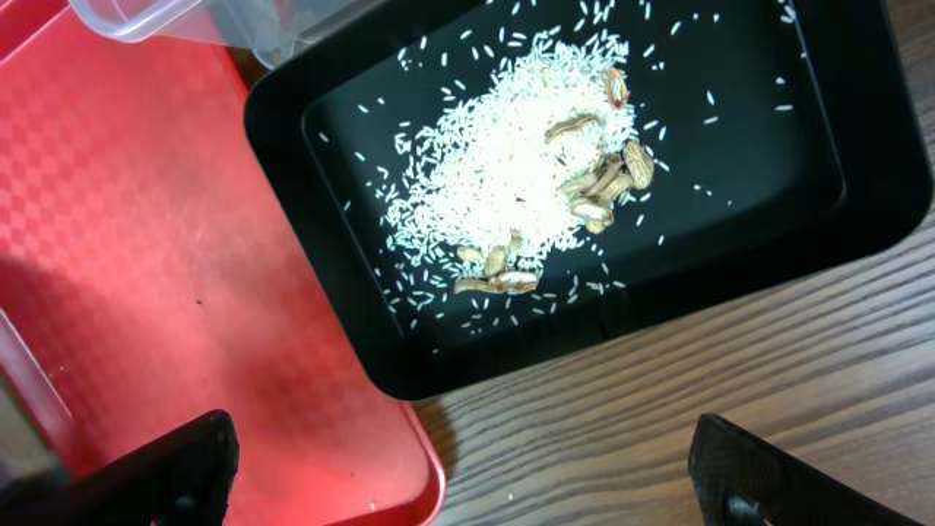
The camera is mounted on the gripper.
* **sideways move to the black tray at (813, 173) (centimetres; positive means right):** 17.0
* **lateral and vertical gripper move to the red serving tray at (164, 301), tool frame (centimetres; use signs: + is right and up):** (-20.9, -9.0)
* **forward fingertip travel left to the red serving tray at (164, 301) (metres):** 0.212
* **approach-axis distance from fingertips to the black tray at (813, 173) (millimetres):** 156
